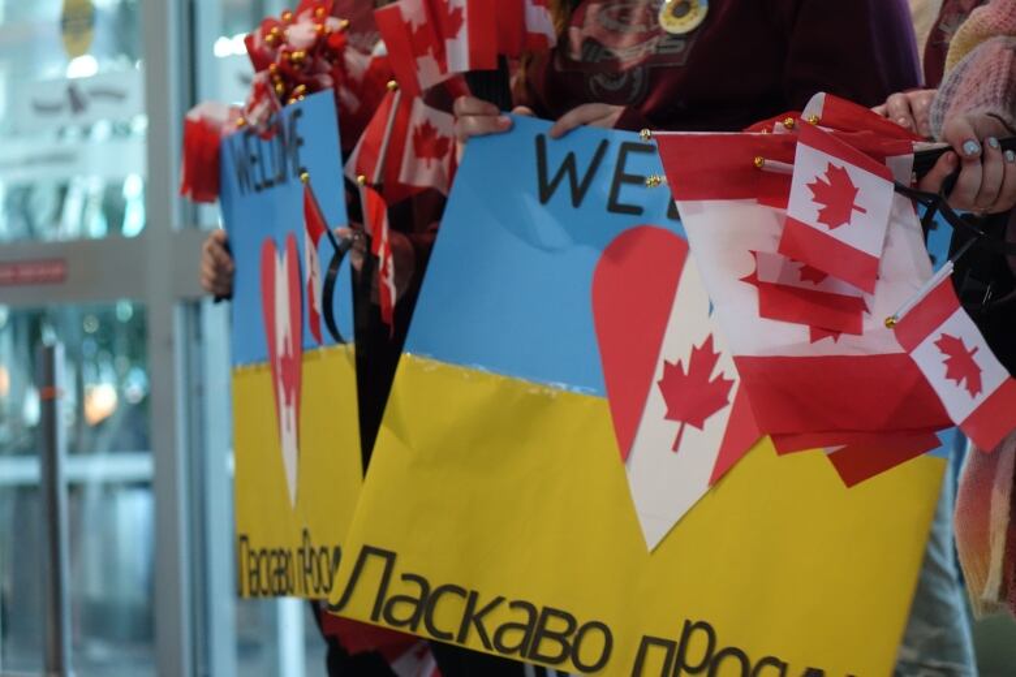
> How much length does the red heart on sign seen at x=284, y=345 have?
0.38 m
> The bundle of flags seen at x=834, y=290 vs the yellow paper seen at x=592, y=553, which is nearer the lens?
The bundle of flags
